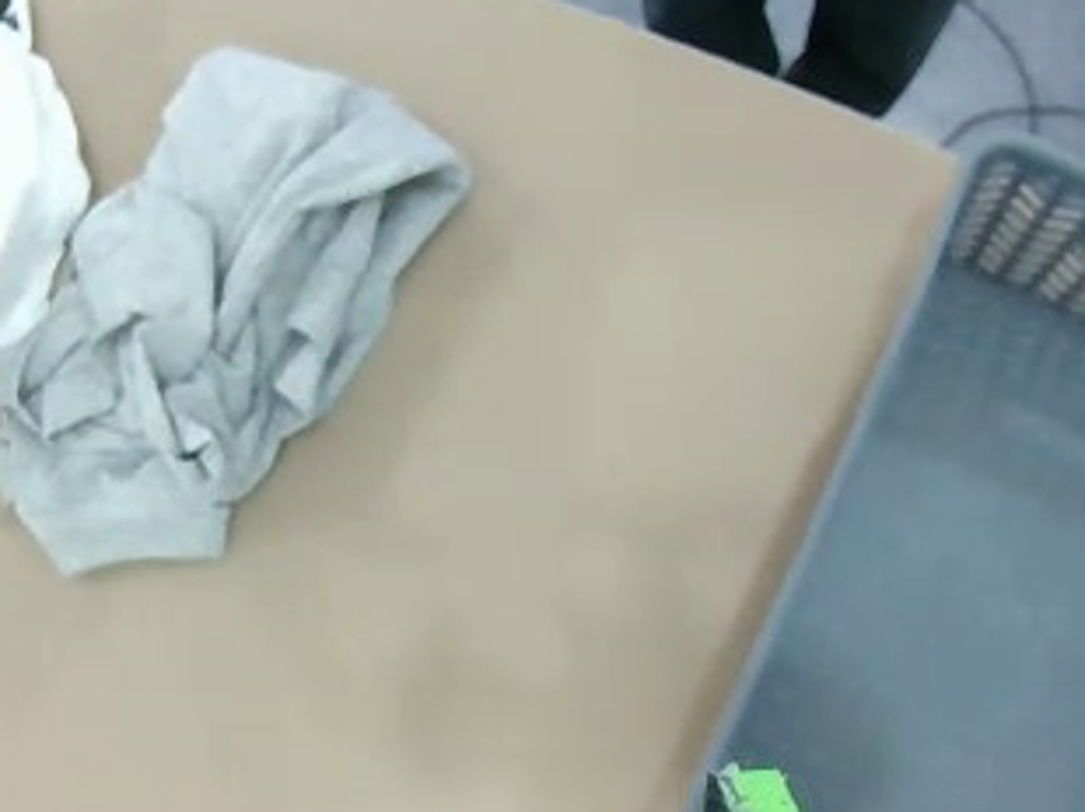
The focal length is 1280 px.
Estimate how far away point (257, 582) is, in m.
0.591
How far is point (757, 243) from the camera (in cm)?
57.3
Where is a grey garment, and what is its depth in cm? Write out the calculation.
Pixel: (225, 295)
Opposite edges: (40, 539), (369, 90)
Size in pixels = √((369 − 40)² + (539 − 90)²) = 557 px
Actual size ≈ 26.3 cm
Depth = focal length × actual size ÷ size in pixels = 1280 × 26.3 ÷ 557 = 60.4 cm
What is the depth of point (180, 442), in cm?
52.8
